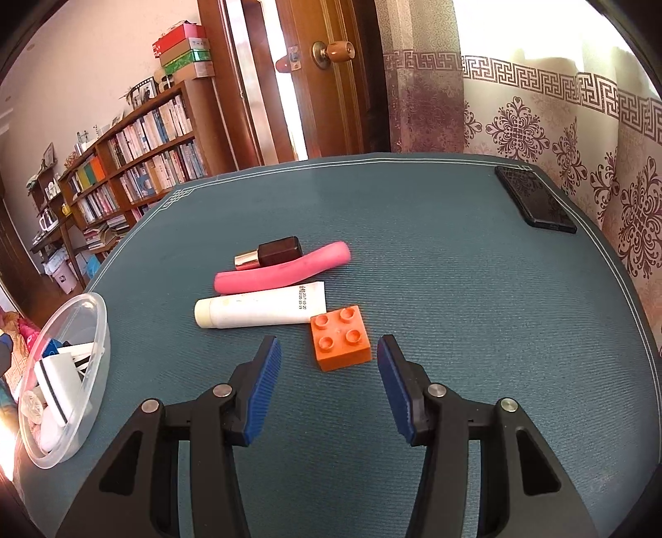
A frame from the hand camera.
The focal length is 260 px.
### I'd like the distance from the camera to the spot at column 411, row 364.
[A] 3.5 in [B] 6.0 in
[A]

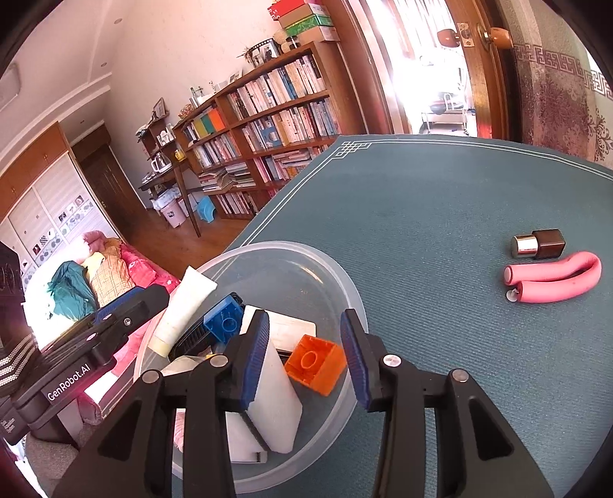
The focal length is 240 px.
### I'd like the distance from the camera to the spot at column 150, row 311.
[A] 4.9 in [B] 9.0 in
[A]

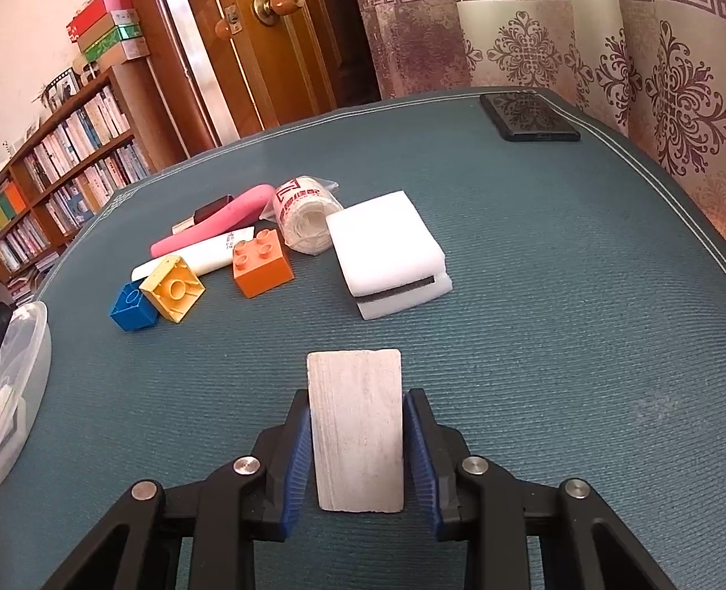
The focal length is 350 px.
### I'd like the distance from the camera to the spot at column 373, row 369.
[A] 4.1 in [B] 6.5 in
[A]

